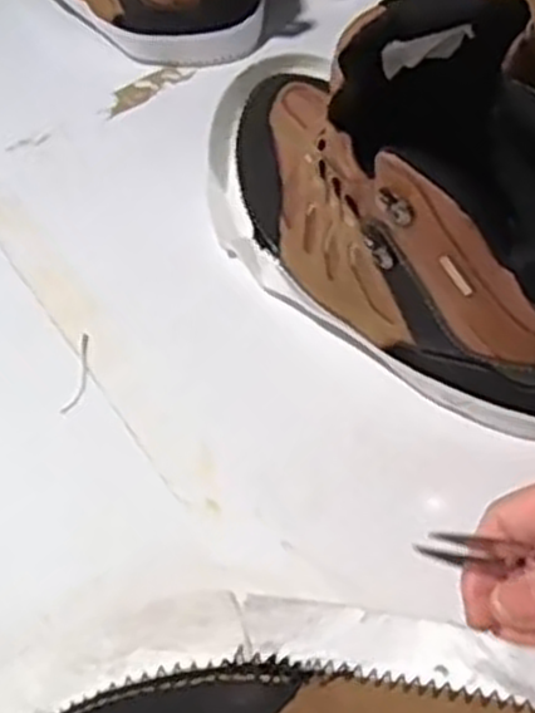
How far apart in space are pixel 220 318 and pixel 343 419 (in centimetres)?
9.6

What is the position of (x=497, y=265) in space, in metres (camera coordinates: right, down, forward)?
(0.097, -0.038, 0.400)

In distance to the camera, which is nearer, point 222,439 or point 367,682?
point 367,682

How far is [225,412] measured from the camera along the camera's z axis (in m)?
0.485

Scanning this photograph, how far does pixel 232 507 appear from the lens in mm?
450

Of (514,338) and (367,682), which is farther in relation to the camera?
(514,338)

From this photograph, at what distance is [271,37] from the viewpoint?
70.1cm

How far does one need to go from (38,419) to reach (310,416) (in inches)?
5.49

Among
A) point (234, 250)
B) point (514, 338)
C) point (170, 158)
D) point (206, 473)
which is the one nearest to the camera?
point (514, 338)

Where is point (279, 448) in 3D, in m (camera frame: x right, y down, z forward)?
(0.006, 0.045, 0.467)

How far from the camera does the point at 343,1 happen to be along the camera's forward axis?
722 millimetres

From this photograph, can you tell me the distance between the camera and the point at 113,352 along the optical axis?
0.515 m

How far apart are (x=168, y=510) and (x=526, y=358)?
0.179 m

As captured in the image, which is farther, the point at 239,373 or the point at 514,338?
the point at 239,373

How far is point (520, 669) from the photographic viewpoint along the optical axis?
0.289m

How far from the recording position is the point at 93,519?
453mm

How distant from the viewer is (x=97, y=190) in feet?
1.959

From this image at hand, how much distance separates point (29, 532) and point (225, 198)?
22.9 centimetres

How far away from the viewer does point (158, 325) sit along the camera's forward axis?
20.59 inches

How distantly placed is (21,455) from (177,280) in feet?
0.429

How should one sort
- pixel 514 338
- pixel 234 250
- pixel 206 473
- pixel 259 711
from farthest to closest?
pixel 234 250, pixel 206 473, pixel 514 338, pixel 259 711

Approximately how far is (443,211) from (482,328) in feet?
0.193

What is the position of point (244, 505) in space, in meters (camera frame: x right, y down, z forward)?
(-0.011, 0.069, 0.450)
